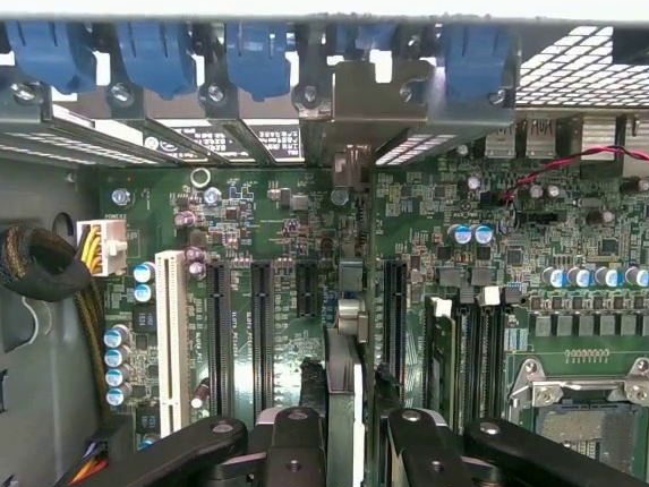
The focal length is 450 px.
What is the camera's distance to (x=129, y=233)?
20.4 cm

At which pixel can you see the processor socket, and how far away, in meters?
(582, 401), 0.215 meters

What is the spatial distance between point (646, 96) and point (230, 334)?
0.623 ft

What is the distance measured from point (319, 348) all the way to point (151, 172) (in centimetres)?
11.3

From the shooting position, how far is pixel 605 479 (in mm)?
80

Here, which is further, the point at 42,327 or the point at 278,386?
the point at 278,386

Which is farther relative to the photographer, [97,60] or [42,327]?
[42,327]

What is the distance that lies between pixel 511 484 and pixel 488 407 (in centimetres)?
13.2

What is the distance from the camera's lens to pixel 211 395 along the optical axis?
21.0 cm

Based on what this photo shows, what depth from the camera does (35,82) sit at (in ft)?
0.30

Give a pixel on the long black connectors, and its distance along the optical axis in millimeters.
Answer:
(261, 329), 210 millimeters

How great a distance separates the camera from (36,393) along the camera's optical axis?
17.0 cm

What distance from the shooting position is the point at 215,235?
0.675 ft

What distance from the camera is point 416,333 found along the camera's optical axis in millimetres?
212

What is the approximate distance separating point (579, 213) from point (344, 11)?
0.20 meters

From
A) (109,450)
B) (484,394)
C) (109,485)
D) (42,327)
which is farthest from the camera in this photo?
(484,394)

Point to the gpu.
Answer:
(350,321)

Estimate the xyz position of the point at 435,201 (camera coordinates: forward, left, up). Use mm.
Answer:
(208, -52, 20)

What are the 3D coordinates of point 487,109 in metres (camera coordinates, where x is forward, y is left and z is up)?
(0.097, -0.036, 0.029)

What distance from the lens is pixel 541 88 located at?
0.15 meters

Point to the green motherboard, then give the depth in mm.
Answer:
(270,224), 207 mm
